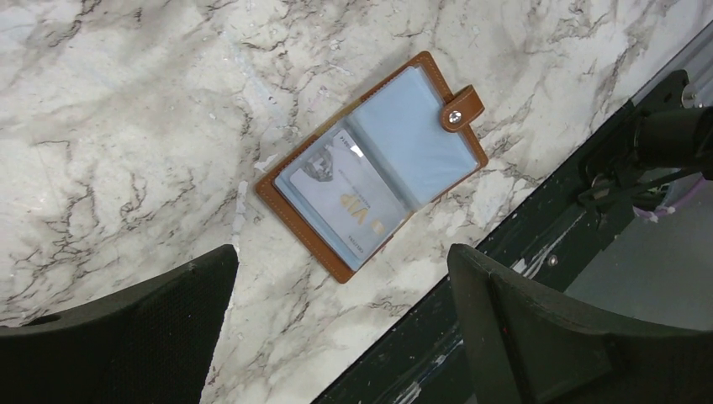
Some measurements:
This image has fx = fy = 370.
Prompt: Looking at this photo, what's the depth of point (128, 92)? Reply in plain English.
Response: Somewhere near 21.3 cm.

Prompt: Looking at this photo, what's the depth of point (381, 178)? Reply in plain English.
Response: Somewhere near 27.7 cm.

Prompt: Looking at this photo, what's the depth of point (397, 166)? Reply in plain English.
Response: Somewhere near 27.9 cm.

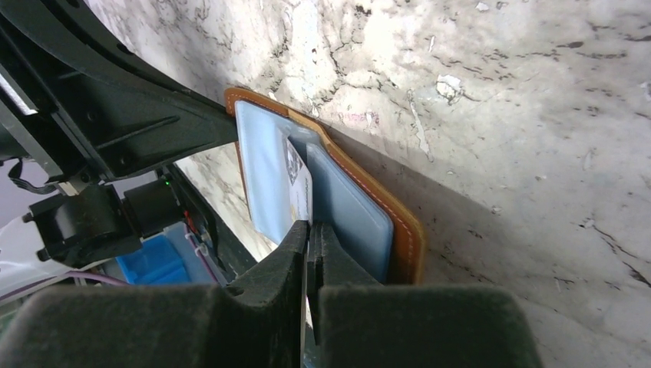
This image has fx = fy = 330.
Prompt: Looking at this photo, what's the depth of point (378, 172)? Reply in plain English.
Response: Somewhere near 13.0 cm.

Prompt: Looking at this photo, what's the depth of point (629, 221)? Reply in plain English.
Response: Somewhere near 7.2 cm.

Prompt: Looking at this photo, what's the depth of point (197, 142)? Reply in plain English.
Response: Somewhere near 20.2 cm.

